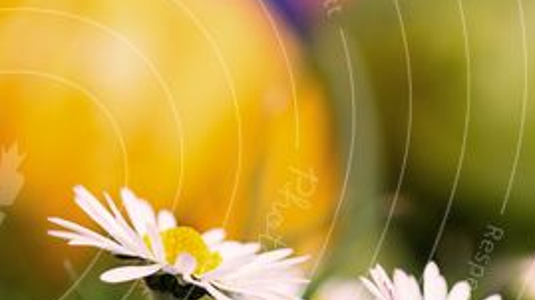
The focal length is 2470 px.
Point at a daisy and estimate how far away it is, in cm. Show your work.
Position in the image: (181, 255)
Edges: (50, 219), (297, 291)
Span in the image = √((297 - 50)² + (291 - 219)²) = 257 px
Actual span ≈ 2.1 cm
Distance = focal length · actual span / span in the image = 2470 · 2.1 / 257 = 20.2 cm
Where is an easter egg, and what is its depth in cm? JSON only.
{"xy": [100, 88], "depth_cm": 26.5}
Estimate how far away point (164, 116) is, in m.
0.264
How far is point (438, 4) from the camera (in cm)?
28.4
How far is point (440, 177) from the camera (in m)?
0.284
